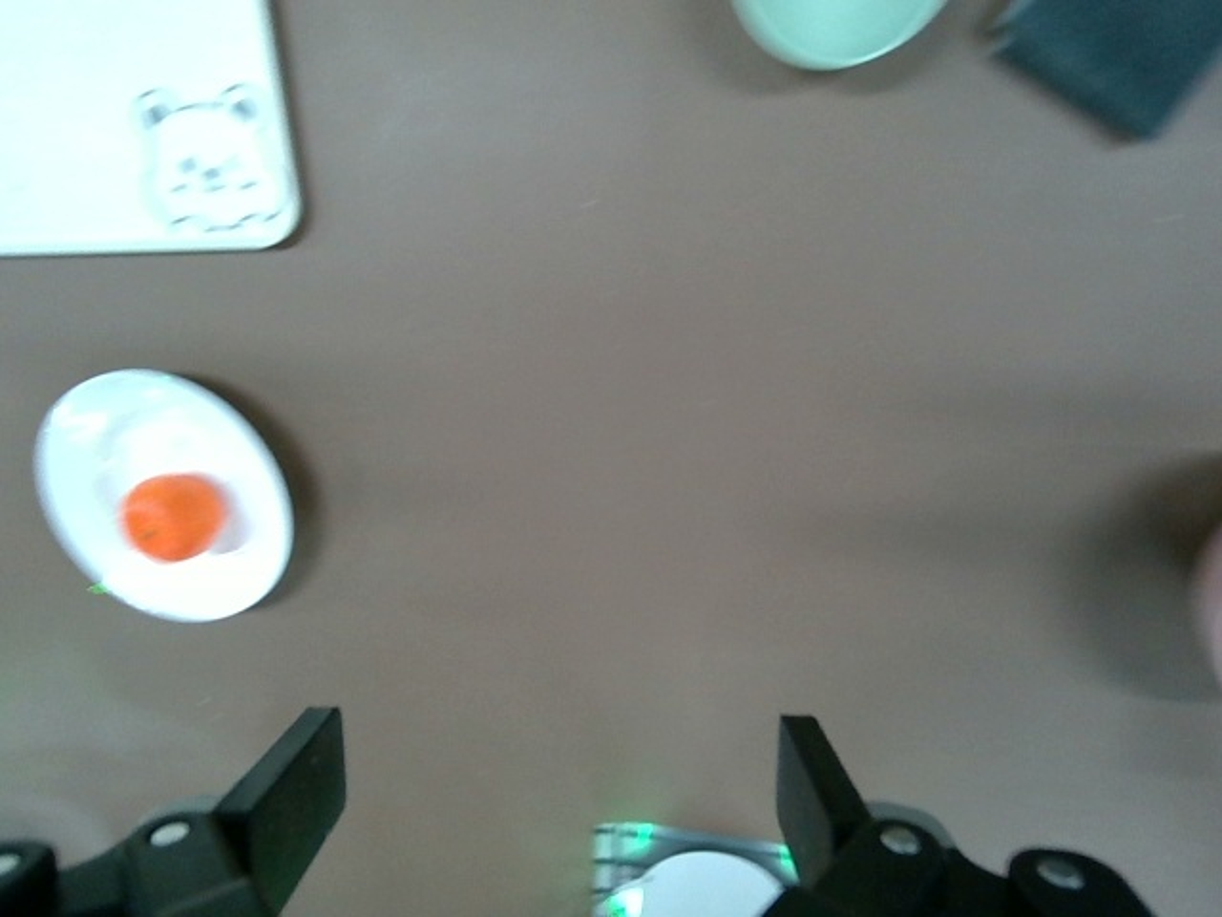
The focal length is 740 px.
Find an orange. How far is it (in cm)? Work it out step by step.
Location: (176, 514)
Opposite edges: (173, 474), (173, 560)
Apparent size = 560 − 474 = 86 px
True size ≈ 7.1 cm
Distance from the camera = focal length × true size / apparent size = 740 × 7.1 / 86 = 61.1 cm
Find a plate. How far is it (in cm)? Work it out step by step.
Location: (125, 428)
Opposite edges: (63, 396), (262, 594)
Apparent size = √((262 − 63)² + (594 − 396)²) = 281 px
True size ≈ 22.5 cm
Distance from the camera = focal length × true size / apparent size = 740 × 22.5 / 281 = 59.3 cm
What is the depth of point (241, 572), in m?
0.65
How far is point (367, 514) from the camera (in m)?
0.63
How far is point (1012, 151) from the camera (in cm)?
46.9
